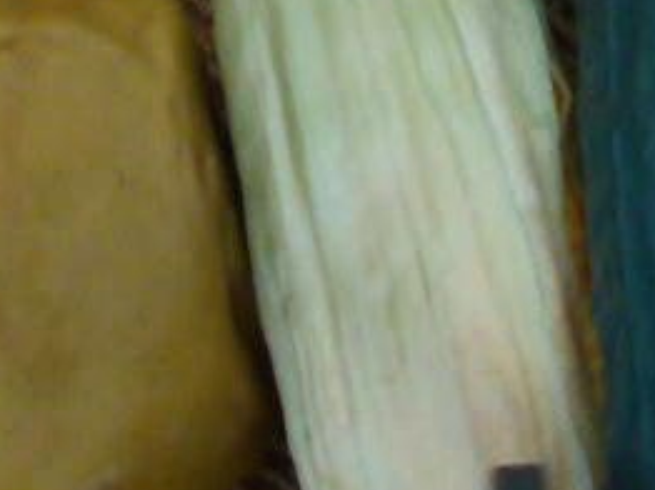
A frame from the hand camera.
Input: Based on this photo, what's the distance between the surface at (526, 21) and the corn at (386, 196)? In cm, please.
Output: ~3.6 cm
Input: Distance of the corn at (386, 196) from the lens? In cm, please.
Output: ~21.4 cm
Input: Which is farther out, the surface at (198, 136) or the surface at (628, 468)?
Output: the surface at (198, 136)
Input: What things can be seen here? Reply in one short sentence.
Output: There is a yellow-brown object, a pale green ribbed object like a corn husk, a teal surface and a small dark square.
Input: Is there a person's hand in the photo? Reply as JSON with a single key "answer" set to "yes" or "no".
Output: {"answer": "no"}
Input: Estimate how far from the lens the surface at (81, 173) is. In cm, please.
Output: ~22.1 cm
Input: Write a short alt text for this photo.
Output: A blurry close-up of a long, pale green, ribbed object that looks like corn in its husk, between a yellow-brown object and a teal one.
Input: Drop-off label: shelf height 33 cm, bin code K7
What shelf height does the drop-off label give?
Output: 33 cm
